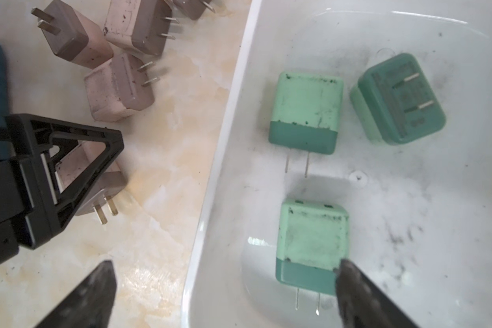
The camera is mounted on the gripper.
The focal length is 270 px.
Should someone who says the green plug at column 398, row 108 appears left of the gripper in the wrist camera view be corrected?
Yes

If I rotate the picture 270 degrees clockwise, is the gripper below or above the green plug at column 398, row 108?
Below

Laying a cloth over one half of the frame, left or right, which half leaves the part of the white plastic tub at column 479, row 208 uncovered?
Left

